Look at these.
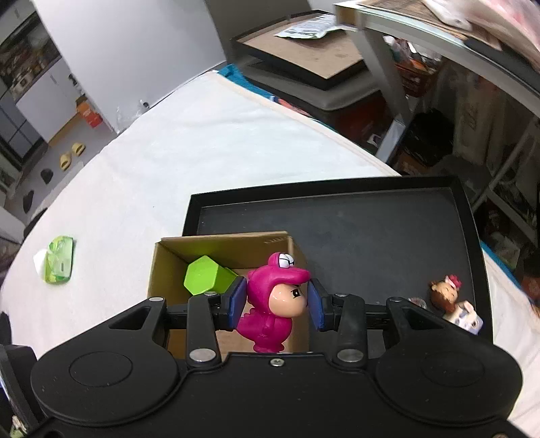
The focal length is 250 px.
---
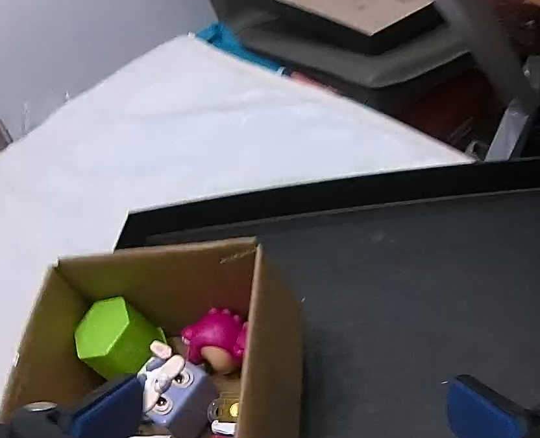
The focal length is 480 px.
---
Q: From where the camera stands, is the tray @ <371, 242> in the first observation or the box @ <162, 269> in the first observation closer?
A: the box
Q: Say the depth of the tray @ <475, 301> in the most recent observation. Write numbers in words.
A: thirty centimetres
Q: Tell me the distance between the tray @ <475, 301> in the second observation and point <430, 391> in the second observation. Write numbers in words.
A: seven centimetres
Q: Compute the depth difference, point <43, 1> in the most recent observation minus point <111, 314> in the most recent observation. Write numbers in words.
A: one hundred four centimetres
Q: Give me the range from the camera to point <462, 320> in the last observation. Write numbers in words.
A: twenty-nine centimetres
